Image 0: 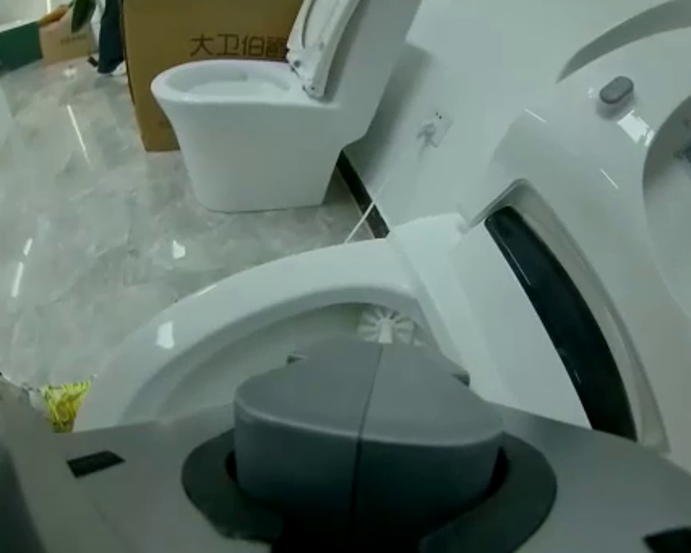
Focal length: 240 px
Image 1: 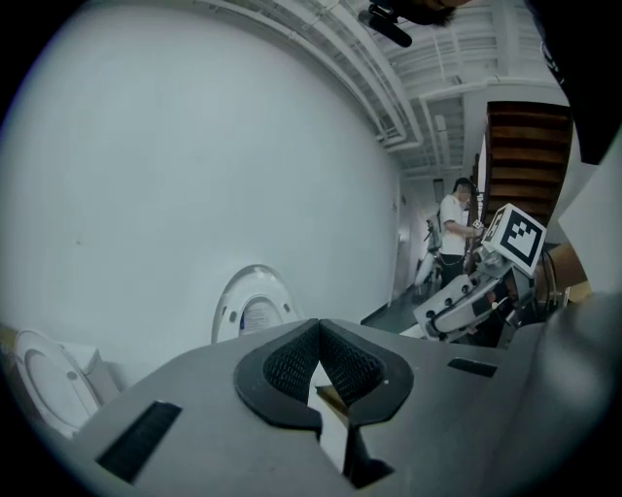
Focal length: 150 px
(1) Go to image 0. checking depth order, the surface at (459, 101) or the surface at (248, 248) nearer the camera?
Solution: The surface at (459, 101)
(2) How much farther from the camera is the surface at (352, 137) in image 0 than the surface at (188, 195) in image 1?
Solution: 20.0 cm
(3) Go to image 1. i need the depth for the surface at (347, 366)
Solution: 7.2 cm
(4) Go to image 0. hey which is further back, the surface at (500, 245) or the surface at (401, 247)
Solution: The surface at (401, 247)
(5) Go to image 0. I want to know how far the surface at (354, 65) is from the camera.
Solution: 46.0 cm
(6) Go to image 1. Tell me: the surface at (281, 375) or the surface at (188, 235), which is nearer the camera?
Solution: The surface at (281, 375)
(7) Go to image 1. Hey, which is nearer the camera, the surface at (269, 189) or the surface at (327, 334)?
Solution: The surface at (327, 334)
